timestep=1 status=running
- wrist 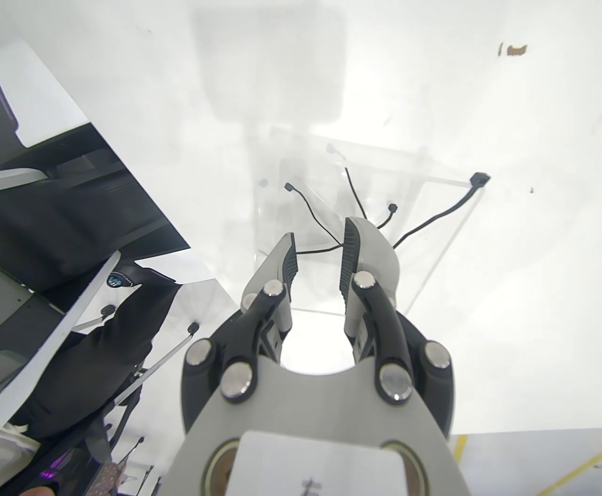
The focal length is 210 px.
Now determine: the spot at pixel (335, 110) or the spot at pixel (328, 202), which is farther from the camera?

The spot at pixel (328, 202).

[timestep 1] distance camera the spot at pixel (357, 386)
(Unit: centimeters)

Approx. 5.7 centimeters.

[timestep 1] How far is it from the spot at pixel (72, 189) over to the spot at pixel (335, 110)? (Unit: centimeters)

Approx. 56.9 centimeters.

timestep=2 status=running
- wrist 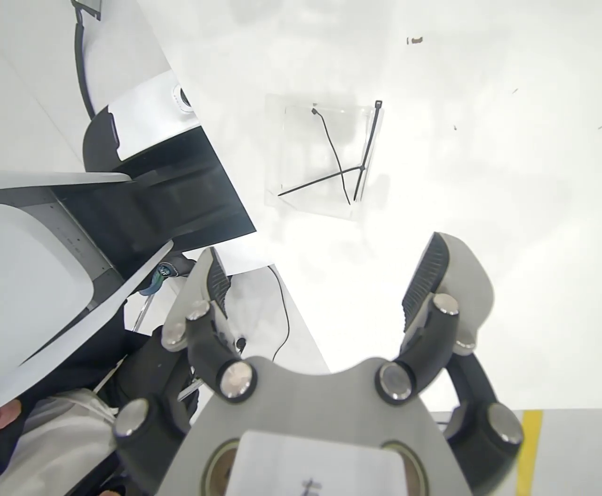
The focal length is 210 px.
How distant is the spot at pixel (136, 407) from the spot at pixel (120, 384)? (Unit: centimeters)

Approx. 94.9 centimeters.

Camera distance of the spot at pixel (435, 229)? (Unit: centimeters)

Approx. 22.9 centimeters.

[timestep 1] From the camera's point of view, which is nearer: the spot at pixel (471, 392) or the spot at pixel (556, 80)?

The spot at pixel (556, 80).

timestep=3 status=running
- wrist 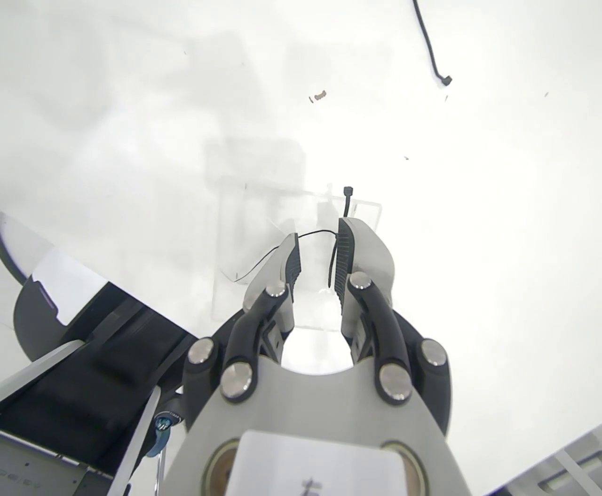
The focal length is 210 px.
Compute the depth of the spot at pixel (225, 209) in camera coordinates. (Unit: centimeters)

Approx. 15.8 centimeters.

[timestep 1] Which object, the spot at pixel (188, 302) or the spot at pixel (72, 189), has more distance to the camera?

The spot at pixel (188, 302).

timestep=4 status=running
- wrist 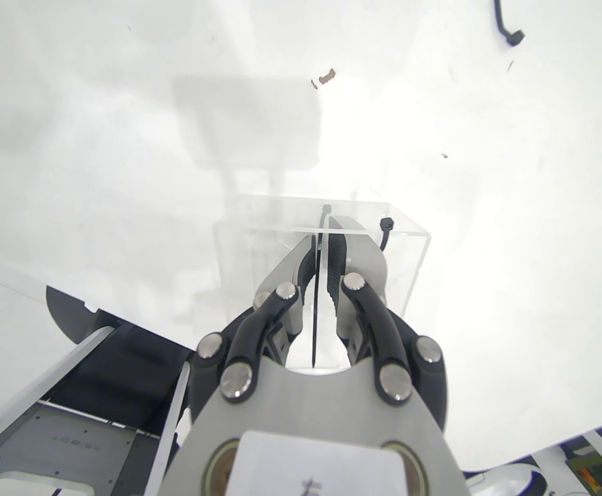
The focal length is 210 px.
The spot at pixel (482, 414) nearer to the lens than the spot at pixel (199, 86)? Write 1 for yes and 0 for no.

0

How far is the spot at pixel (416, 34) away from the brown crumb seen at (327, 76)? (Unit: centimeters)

Approx. 4.4 centimeters.

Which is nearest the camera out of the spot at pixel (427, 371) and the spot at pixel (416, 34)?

The spot at pixel (427, 371).

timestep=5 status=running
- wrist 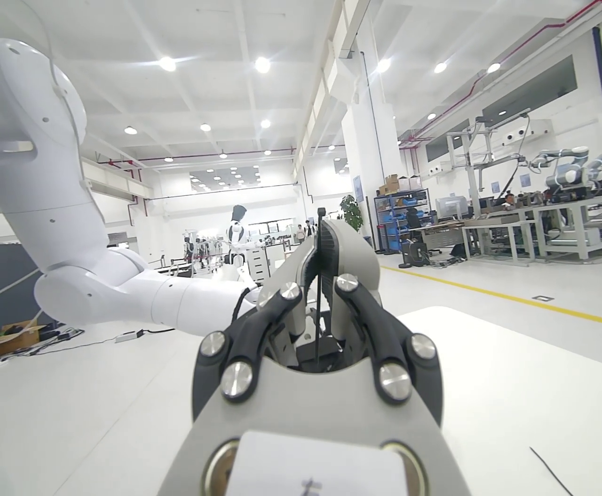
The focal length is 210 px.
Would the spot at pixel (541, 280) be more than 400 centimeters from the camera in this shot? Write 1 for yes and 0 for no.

0

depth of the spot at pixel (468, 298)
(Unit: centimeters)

Approx. 228.8 centimeters.

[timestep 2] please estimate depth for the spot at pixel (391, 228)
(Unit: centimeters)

Approx. 23.7 centimeters.

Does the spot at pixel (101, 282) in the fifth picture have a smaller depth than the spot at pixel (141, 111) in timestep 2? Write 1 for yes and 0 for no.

1

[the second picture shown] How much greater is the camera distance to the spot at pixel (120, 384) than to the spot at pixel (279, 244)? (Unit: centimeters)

Approx. 40.3 centimeters.

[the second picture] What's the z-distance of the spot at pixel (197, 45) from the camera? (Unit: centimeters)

Approx. 18.9 centimeters.

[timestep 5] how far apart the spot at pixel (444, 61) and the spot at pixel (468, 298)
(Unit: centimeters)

Approx. 544.9 centimeters.

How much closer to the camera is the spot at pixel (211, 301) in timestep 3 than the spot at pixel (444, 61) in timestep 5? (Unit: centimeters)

465.1 centimeters.

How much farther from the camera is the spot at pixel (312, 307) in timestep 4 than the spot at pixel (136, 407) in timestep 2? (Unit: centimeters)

9.9 centimeters.

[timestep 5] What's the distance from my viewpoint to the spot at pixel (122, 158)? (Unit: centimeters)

Approx. 632.4 centimeters.

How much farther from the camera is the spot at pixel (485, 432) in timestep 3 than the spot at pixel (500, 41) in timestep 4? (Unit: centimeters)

15.6 centimeters.

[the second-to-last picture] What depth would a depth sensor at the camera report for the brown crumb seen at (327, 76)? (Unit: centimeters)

Approx. 10.1 centimeters.

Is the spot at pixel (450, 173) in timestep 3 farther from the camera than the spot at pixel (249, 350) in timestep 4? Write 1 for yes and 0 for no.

1

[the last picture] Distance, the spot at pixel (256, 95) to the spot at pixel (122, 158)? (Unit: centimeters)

Approx. 471.8 centimeters.

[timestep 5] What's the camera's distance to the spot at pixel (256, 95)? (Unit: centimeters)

Approx. 511.5 centimeters.

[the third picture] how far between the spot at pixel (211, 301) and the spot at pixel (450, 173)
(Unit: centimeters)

Approx. 22.2 centimeters.

